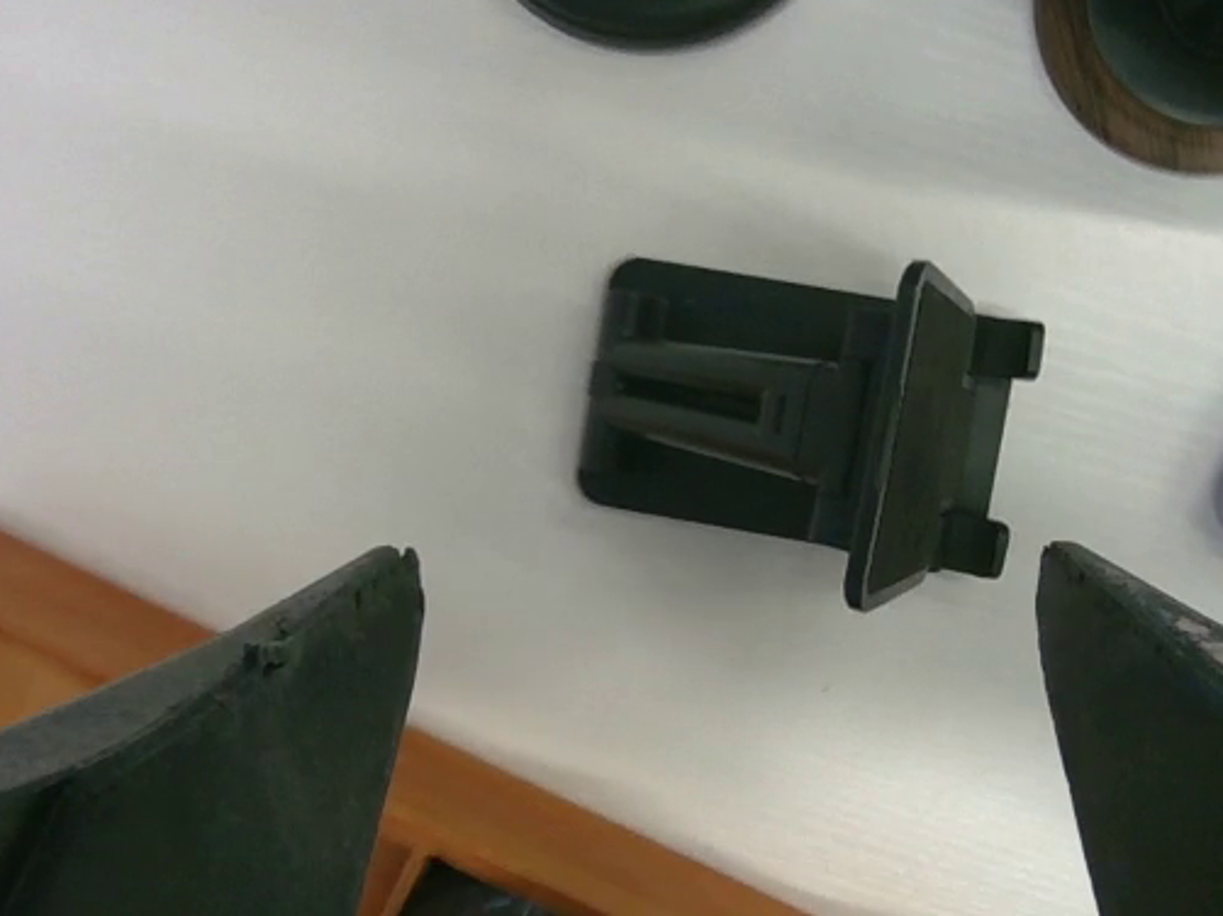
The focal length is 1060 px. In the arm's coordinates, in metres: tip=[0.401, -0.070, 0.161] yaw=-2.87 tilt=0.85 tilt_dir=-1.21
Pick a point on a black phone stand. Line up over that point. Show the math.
Black phone stand: at (797, 408)
Spot straight below the gripper: (779, 488)
Error right in the image ~ 0.007 m
Error up in the image ~ 0.022 m
Image right, in the arm's axes = (cos(yaw), sin(yaw)) = (cos(-2.87), sin(-2.87)) = (-0.963, -0.268)
Image up, in the arm's axes = (-sin(yaw), cos(yaw)) = (0.268, -0.963)
Move = error right * image right + error up * image up = 0.007 * (-0.963, -0.268) + 0.022 * (0.268, -0.963) = (-0.001, -0.023) m
New position = tip + move = (0.401, -0.070) + (-0.001, -0.023) = (0.400, -0.093) m
Distance to move = sqrt((-0.001)**2 + (-0.023)**2) = 0.023 m
Lined up before the move (within 0.02 m)? 0.023 >= 0.02, so no
